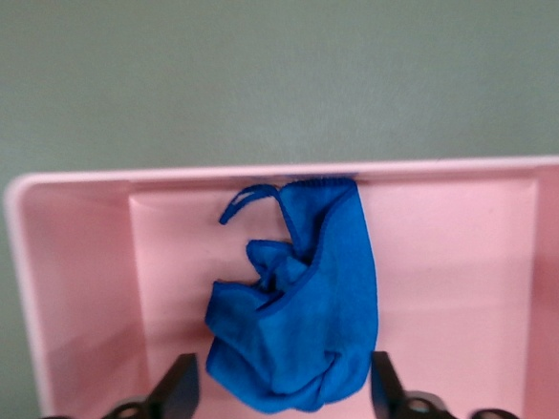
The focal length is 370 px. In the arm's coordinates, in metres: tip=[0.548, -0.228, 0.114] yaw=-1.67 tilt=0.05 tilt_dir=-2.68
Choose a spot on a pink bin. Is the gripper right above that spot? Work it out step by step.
Pink bin: at (493, 247)
Spot straight below the gripper: (286, 314)
Offset right in the picture: about 0.156 m
Offset up in the picture: about 0.027 m
Picture right, in the arm's axes = (cos(yaw), sin(yaw)) = (cos(-1.67), sin(-1.67)) = (-0.099, -0.995)
Picture up, in the arm's axes = (-sin(yaw), cos(yaw)) = (0.995, -0.099)
Move = offset right * picture right + offset up * picture up = 0.156 * (-0.099, -0.995) + 0.027 * (0.995, -0.099) = (0.011, -0.158) m
New position = tip + move = (0.548, -0.228) + (0.011, -0.158) = (0.559, -0.386) m
Distance to move = sqrt(0.011^2 + (-0.158)^2) = 0.158 m
Lined up (within 0.02 m)? 0.158 >= 0.02, so no
